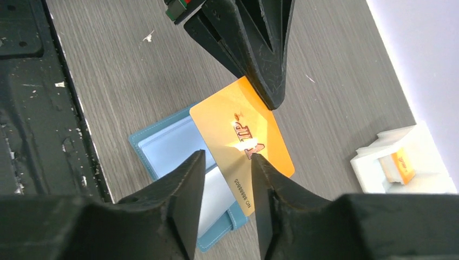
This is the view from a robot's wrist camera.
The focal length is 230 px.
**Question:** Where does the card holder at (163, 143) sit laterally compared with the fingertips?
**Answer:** left: 7.7 cm

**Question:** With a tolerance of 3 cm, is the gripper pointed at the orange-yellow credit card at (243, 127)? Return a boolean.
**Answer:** true

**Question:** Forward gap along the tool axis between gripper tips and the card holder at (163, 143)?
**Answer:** 8.2 cm

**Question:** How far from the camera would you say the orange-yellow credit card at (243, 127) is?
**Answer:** 15.3 cm

